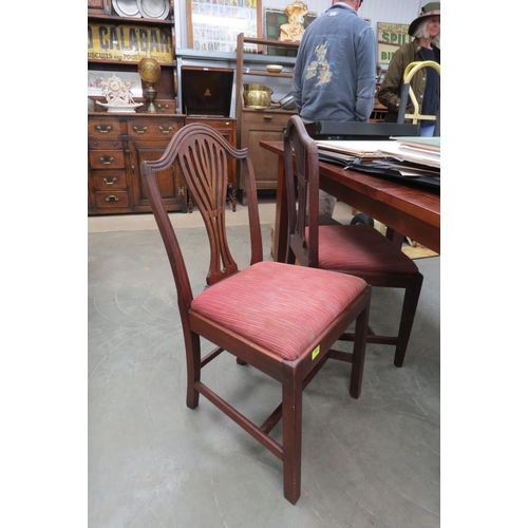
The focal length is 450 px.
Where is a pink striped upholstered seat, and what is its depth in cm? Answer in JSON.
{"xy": [278, 304], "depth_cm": 116.5}
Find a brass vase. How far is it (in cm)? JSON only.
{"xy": [149, 79], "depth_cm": 337.9}
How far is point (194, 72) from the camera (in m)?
3.489
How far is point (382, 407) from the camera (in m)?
1.469
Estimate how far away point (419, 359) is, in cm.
170.5
